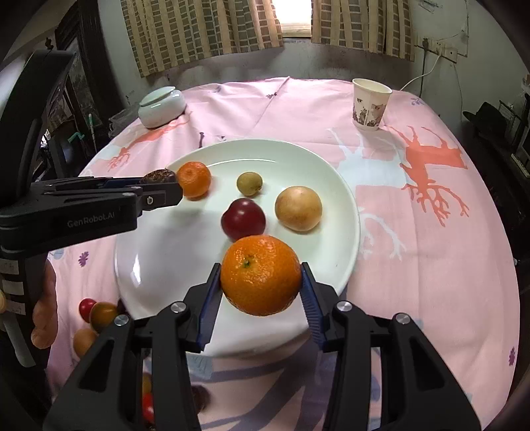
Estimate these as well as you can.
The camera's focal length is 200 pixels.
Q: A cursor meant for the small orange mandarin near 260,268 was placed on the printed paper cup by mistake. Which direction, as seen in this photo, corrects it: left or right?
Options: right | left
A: left
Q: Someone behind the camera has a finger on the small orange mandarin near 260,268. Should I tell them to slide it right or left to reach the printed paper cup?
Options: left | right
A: right
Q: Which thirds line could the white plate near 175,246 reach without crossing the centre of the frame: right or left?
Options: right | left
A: left
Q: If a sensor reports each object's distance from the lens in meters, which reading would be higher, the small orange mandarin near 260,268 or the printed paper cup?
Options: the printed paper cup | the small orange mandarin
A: the printed paper cup
